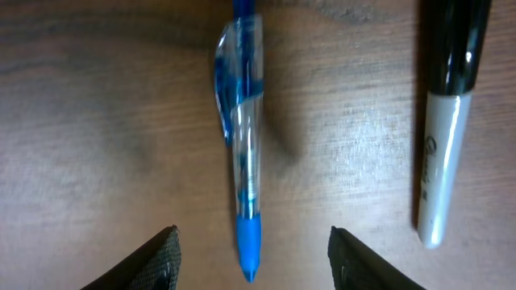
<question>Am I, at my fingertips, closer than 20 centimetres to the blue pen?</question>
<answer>yep</answer>
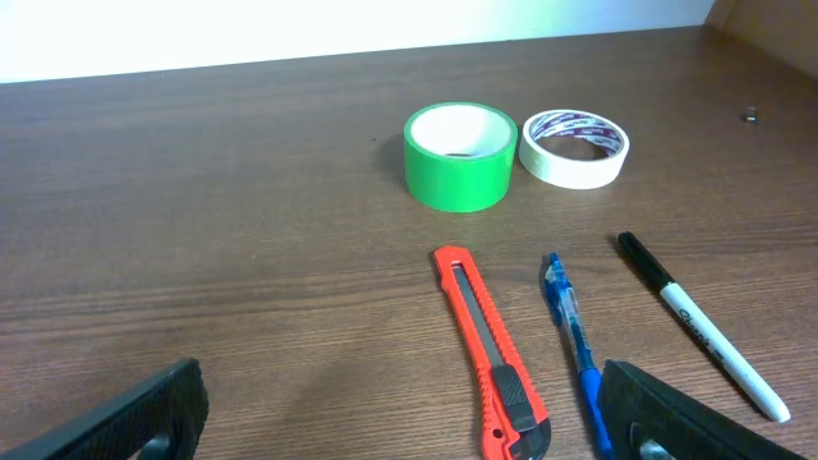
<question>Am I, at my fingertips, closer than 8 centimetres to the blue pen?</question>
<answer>nope</answer>
